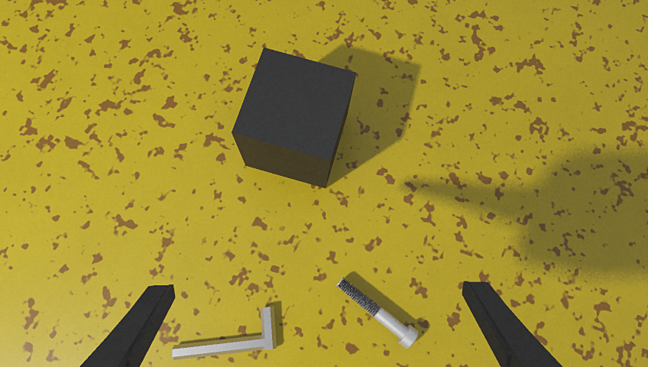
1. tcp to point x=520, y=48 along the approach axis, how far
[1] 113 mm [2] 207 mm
2
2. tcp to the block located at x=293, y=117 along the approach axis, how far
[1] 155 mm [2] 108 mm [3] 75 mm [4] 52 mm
2
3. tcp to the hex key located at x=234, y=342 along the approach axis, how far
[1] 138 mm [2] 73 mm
2
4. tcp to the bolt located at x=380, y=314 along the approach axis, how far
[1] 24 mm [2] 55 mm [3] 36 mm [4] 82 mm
4
